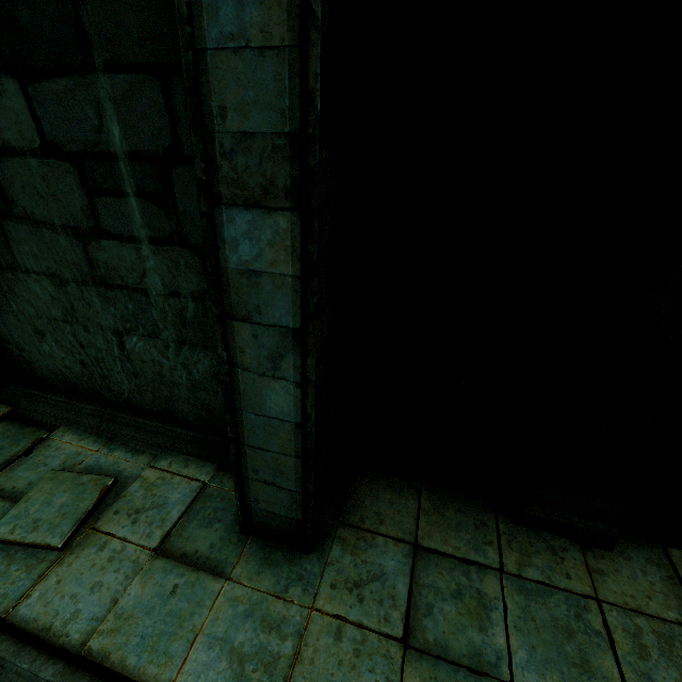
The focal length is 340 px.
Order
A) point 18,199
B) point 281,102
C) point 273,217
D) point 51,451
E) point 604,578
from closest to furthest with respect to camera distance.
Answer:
point 281,102 → point 273,217 → point 604,578 → point 18,199 → point 51,451

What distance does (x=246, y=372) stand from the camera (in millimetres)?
2588

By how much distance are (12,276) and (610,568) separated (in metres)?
7.16

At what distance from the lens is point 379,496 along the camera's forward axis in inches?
151

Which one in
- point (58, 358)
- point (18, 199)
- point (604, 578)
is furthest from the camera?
point (58, 358)

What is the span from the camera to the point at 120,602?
9.52 ft

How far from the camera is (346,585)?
3051 millimetres

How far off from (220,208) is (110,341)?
3.00 metres

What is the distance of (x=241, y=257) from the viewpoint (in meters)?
2.20

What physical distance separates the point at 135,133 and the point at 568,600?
5424 mm

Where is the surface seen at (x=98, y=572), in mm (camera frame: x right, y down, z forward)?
(-2212, 2115, 3111)

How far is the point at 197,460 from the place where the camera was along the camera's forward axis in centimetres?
418

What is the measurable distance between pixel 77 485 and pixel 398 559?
139 inches

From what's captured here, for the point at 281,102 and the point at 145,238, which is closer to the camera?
the point at 281,102

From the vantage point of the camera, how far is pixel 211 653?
263cm

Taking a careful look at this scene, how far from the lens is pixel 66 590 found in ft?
9.78

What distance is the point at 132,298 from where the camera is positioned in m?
3.68

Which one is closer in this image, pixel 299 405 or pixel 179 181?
pixel 299 405

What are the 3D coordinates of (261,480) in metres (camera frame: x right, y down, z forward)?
(-0.71, 1.25, 3.06)

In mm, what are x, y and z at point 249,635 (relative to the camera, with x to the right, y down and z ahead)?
(-730, 2359, 2730)

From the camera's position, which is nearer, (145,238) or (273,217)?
(273,217)

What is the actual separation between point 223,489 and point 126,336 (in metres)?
2.11

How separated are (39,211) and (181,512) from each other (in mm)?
3412
